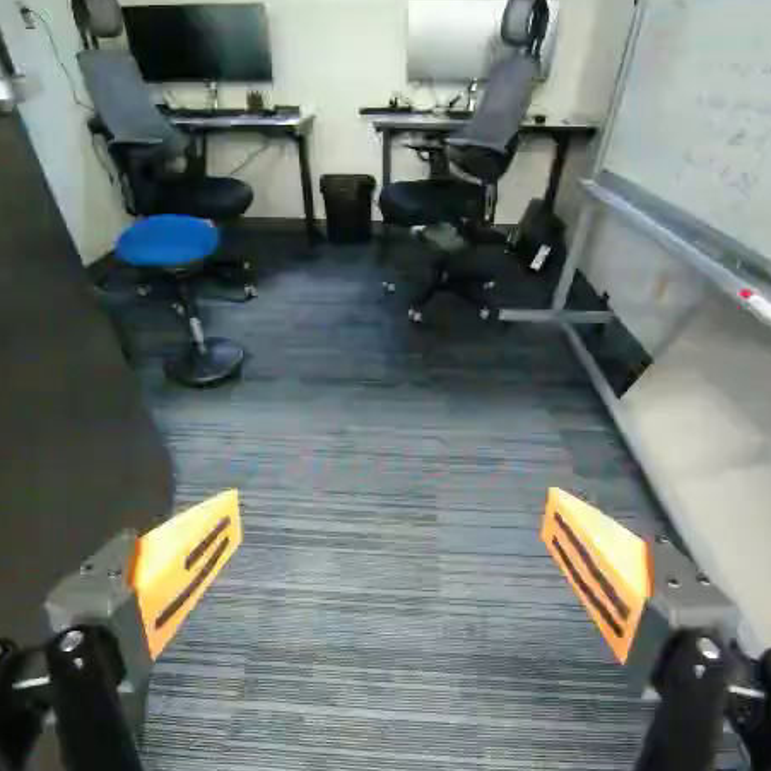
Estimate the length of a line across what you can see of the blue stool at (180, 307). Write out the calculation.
Physical size ≈ 60.3 cm
Edges: (160, 216), (198, 386)
Size in pixels = sqrt((198 - 160)^2 + (386 - 216)^2) = 174 px
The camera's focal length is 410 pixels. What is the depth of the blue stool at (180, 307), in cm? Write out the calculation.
Depth = focal length * physical size / size in pixels = 410 * 60.3 / 174 = 142.1 cm
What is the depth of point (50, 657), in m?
0.10
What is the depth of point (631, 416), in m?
1.48
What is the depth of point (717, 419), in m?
1.13
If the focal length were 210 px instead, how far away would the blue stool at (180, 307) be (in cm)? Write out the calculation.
Depth = focal length * physical size / size in pixels = 210 * 60.3 / 174 = 72.8 cm
